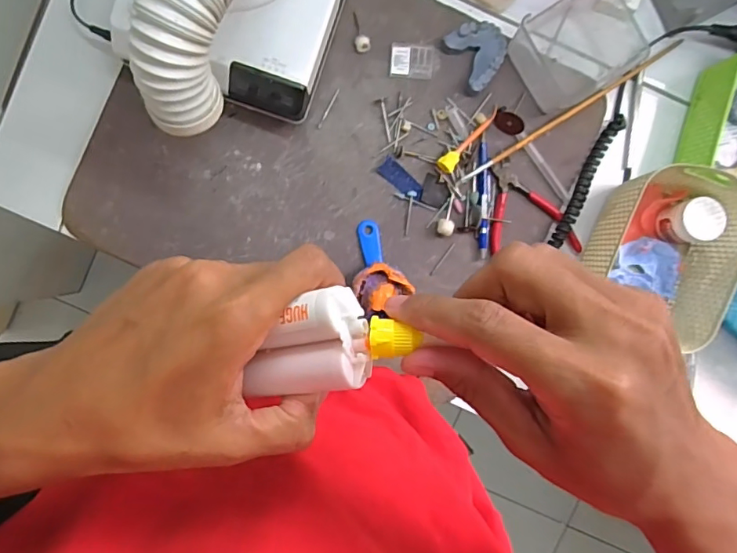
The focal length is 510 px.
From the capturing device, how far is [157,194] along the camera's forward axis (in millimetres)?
528

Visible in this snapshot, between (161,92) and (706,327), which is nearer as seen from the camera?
(161,92)

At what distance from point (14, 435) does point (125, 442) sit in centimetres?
4.1

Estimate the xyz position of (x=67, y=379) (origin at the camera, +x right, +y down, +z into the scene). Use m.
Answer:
(-0.119, 0.041, 0.195)

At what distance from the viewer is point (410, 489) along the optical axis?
35.0 centimetres

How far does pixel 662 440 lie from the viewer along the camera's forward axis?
0.599 ft

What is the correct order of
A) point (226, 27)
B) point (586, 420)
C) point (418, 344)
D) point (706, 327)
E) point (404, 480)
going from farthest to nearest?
point (706, 327) → point (226, 27) → point (404, 480) → point (418, 344) → point (586, 420)

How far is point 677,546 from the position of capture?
0.703 feet

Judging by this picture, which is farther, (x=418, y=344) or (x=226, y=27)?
(x=226, y=27)

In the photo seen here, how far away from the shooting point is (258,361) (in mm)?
226

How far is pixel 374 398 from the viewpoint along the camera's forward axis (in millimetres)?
408

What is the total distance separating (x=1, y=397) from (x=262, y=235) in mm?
359

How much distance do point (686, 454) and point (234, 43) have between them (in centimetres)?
45.4

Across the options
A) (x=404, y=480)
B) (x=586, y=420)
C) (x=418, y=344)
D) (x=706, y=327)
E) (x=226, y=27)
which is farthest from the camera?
(x=706, y=327)

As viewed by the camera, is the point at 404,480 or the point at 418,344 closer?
the point at 418,344

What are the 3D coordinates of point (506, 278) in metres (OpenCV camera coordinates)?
(0.050, 0.001, 0.190)

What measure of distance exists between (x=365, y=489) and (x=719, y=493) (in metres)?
0.19

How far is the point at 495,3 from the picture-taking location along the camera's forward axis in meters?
0.53

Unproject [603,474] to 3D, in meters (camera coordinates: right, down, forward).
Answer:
(0.085, 0.072, 0.188)

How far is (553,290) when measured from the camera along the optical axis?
183 mm

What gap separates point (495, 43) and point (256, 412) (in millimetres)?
456

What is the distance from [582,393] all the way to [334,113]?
1.423ft

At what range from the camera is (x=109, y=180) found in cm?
52.4
